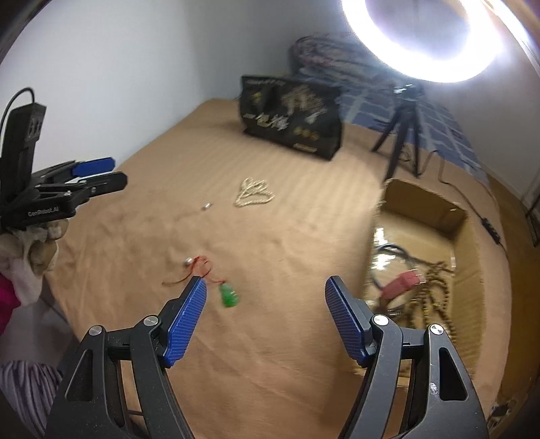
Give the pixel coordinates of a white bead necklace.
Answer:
[253,192]

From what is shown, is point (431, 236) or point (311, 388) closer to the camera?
point (311, 388)

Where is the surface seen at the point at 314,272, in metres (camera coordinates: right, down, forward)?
(0.061, 0.060, 0.249)

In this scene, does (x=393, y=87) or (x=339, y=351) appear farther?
(x=393, y=87)

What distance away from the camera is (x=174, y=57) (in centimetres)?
42.3

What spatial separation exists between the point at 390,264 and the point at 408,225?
86 millimetres

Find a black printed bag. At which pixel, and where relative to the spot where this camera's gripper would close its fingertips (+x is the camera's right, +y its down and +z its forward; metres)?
[291,116], offset (0.050, -0.253, 0.247)

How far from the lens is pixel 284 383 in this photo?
171mm

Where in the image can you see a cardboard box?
(469, 242)

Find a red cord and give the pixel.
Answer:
(199, 267)

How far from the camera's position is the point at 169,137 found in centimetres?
50.0

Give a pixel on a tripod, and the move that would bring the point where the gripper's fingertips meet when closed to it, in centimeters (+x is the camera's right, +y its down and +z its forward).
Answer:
(401, 135), offset (23.9, -19.3, 15.6)

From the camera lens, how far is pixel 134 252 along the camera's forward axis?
0.283 metres

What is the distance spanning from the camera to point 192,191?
35.4 cm

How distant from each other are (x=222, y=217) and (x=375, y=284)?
0.237 m

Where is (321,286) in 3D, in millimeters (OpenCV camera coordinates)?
(67, 75, 236)

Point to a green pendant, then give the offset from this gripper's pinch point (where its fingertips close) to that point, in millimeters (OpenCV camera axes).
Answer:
(230, 296), offset (-44, 49, 108)

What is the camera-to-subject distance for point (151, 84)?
420 mm

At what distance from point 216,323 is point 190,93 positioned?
66.6 cm

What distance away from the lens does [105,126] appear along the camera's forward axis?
1.207 feet

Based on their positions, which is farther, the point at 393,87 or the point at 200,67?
the point at 393,87

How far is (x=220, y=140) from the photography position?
1.508ft

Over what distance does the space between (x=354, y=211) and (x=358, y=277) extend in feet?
0.367
